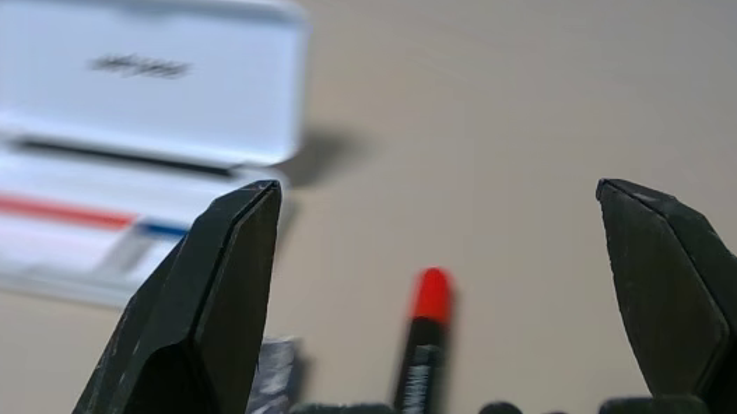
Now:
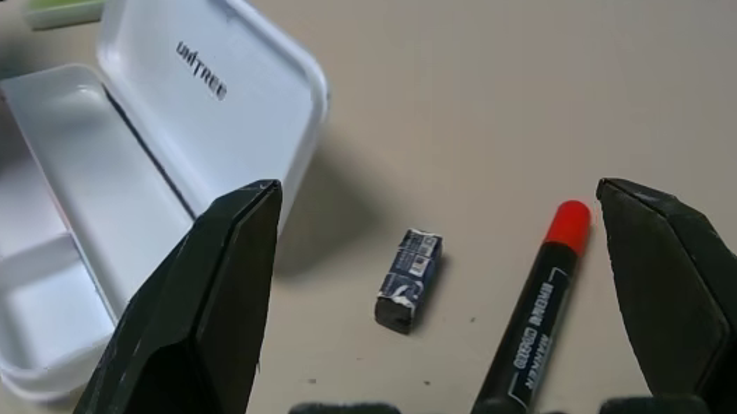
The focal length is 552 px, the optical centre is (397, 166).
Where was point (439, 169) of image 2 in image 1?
[289, 263]
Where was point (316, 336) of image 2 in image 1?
out of view
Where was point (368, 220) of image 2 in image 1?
hidden
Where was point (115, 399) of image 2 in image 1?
on the gripper
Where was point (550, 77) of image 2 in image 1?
[388, 149]
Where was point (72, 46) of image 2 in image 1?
out of view
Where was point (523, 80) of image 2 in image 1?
[362, 155]
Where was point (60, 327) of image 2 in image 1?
out of view
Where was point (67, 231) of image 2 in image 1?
out of view
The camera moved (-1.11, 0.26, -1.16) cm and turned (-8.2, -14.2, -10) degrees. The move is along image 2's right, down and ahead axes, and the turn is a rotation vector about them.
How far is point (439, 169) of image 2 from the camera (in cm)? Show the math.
In image 1: (289, 263)
Lens distortion: small
Without the rotation = (289, 263) rotated by (8.2, 14.2, 10) degrees = (419, 174)
Shift in x = 419 − 439 = -20 px
Pixels from centre = 419 − 397 = 22 px
Depth = (focal length × move right − pixels from centre × move ahead) / shift = (552 × (-1.11) − 22 × (-1.16)) / (-20) = (-612.72 − (-25.52)) / (-20) = -587.2 / (-20) = 29.4 cm
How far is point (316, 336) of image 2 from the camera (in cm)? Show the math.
In image 1: out of view, so can't triangulate
Estimated depth ≈ 21.9 cm
